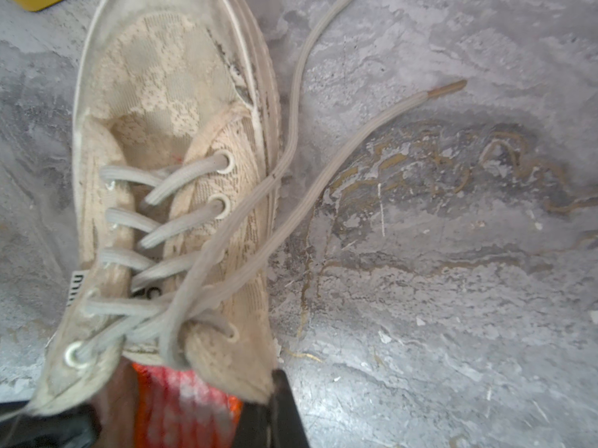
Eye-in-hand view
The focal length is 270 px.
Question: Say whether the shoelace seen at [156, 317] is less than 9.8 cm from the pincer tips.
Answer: Yep

